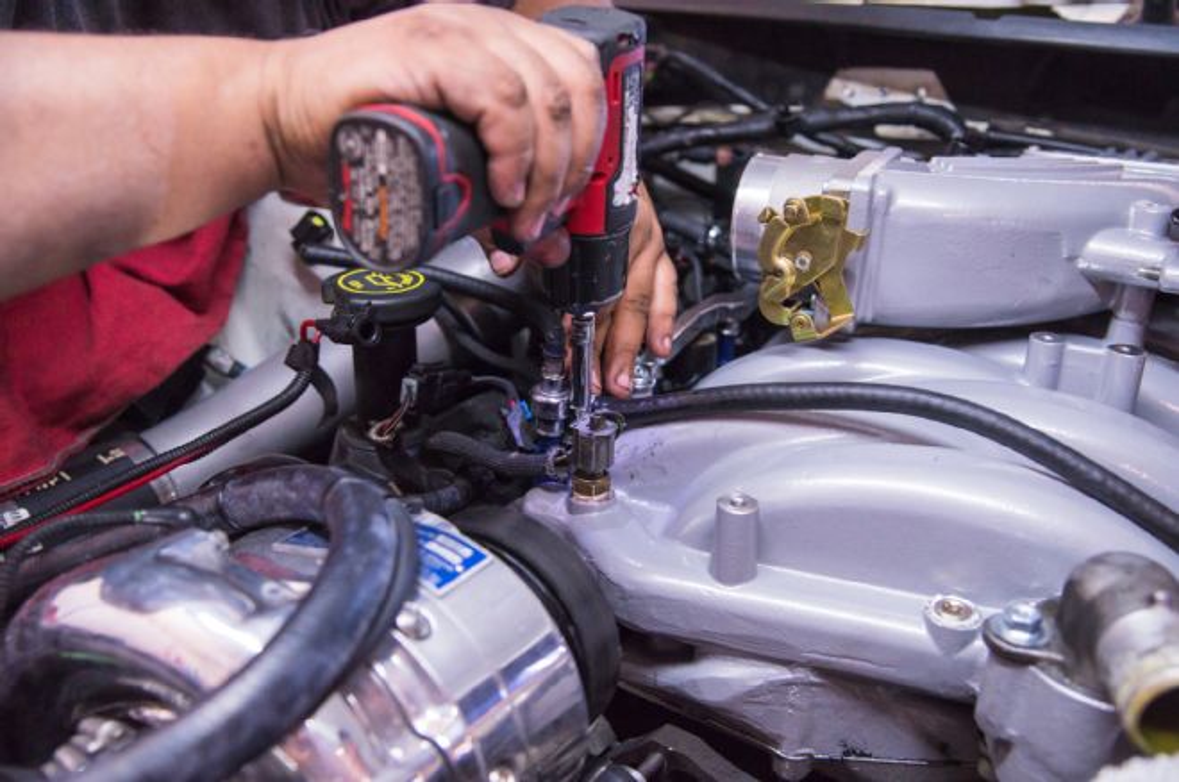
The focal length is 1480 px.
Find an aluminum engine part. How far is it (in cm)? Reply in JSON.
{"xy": [976, 231], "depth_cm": 74.5}
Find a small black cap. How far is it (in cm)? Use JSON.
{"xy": [384, 295], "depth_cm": 71.7}
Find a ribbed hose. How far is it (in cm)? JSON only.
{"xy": [811, 127], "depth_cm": 102.2}
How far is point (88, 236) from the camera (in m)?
0.60
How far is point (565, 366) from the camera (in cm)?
73.7
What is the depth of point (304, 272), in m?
0.92
